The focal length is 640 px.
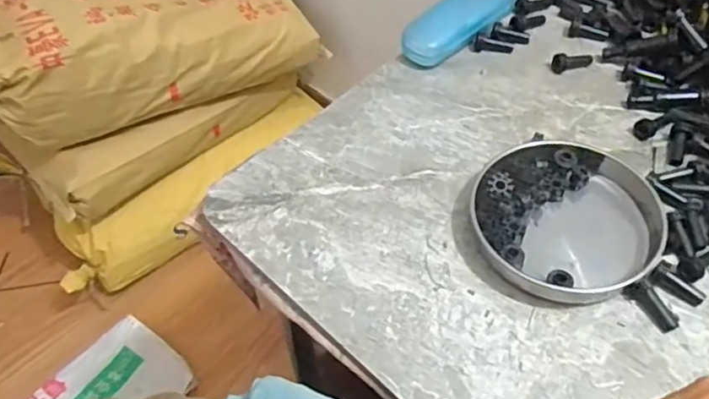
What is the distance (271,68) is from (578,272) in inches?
35.81

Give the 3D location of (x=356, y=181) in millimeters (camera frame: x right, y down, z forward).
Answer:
(2, -16, 542)

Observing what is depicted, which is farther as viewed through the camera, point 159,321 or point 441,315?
point 159,321

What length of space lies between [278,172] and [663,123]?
13.44 inches

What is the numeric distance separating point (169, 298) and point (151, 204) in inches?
9.15

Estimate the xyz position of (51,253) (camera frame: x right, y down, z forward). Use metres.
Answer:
(-0.692, 0.121, 1.460)

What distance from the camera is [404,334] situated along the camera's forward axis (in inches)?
17.93

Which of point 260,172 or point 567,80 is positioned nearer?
point 260,172

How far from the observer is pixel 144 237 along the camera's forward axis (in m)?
1.339

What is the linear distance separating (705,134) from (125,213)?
3.474ft

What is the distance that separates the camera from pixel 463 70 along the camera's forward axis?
24.59 inches

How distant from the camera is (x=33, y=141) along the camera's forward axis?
1133mm

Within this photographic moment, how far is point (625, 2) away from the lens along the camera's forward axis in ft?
2.206

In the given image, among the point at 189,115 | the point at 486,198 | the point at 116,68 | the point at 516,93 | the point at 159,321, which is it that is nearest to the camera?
the point at 486,198

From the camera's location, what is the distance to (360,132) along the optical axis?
578 millimetres

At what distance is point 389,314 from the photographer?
46.4 cm

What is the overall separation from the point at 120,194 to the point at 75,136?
0.474ft

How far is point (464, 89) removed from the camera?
1.993ft

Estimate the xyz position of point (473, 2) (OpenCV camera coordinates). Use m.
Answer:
(0.120, -0.198, 0.639)

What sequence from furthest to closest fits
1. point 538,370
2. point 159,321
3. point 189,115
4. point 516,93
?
point 159,321 → point 189,115 → point 516,93 → point 538,370

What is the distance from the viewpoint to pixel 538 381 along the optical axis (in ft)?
1.414

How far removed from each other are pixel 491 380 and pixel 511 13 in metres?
0.399

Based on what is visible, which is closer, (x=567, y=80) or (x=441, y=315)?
(x=441, y=315)
